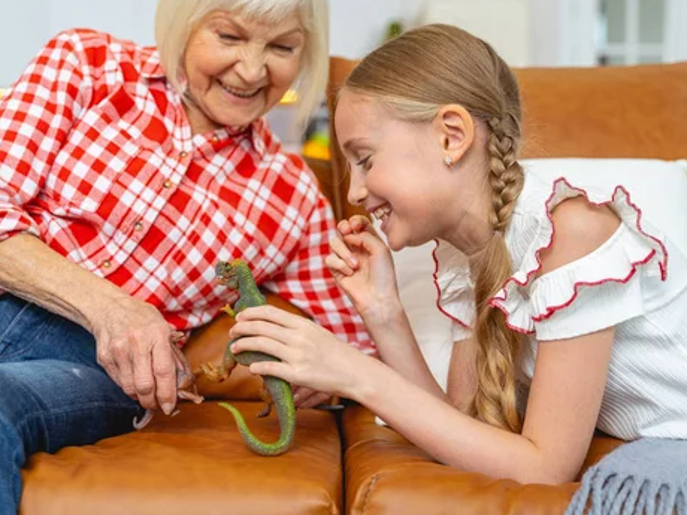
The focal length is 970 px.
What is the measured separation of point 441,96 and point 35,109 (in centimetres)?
60

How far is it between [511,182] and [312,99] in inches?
21.3

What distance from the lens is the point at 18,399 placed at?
40.9 inches

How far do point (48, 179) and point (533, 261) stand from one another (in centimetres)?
72

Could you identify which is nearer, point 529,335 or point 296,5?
point 529,335

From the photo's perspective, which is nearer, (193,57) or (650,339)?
(650,339)

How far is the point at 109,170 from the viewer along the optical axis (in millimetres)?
1404

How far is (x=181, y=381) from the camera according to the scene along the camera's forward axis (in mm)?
1179

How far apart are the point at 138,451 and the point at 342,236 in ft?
1.41

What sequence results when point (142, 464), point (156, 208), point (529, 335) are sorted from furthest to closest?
1. point (156, 208)
2. point (529, 335)
3. point (142, 464)

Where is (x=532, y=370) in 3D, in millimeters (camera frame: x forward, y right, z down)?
(1222, 236, 142)

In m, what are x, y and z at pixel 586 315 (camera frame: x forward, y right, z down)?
(1.05, 0.26, 0.06)

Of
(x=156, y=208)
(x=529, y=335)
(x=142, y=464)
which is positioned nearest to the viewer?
(x=142, y=464)

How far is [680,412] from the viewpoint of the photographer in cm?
117

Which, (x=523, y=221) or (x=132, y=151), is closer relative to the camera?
(x=523, y=221)

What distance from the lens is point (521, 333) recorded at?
3.88 feet

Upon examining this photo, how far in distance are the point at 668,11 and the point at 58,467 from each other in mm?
6214

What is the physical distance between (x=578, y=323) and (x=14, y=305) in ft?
2.48

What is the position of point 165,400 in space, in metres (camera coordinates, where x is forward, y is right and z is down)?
(1.14, -0.21, 0.17)

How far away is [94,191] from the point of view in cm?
139

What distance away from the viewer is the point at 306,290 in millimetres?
1553

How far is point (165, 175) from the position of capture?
144 cm

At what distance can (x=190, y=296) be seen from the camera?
145cm
